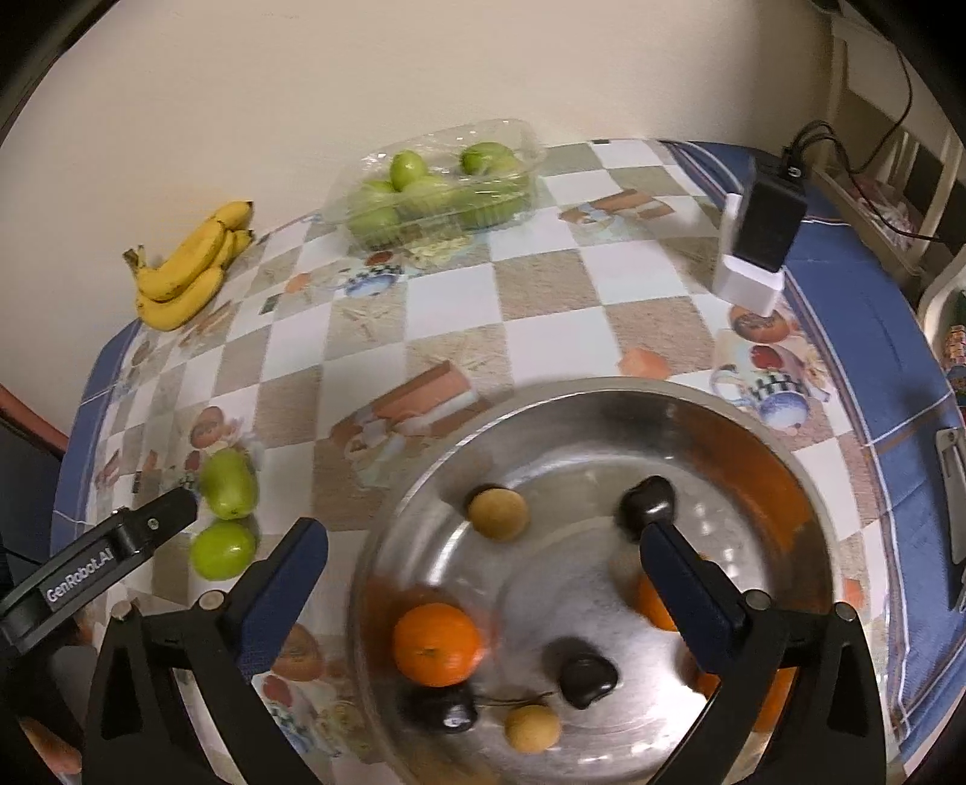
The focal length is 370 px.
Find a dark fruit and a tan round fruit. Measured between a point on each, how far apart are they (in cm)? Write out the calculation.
Dark fruit: pixel (588, 677), depth ≈ 12.4 cm
Tan round fruit: pixel (498, 513), depth ≈ 16.8 cm
Difference in the image plane ≈ 7.6 cm
Depth difference = 16.8 − 12.4 = 4.4 cm
Straight-line distance = √(difference in the image plane² + depth difference²) = √(7.6² + 4.4²) = 8.8 cm
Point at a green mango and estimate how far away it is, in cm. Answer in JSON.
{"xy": [226, 480], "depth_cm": 19.5}
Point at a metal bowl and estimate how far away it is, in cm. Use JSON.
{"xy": [572, 445], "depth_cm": 18.3}
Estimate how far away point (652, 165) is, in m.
0.292
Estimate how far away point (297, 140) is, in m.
0.299
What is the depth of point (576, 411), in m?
0.173
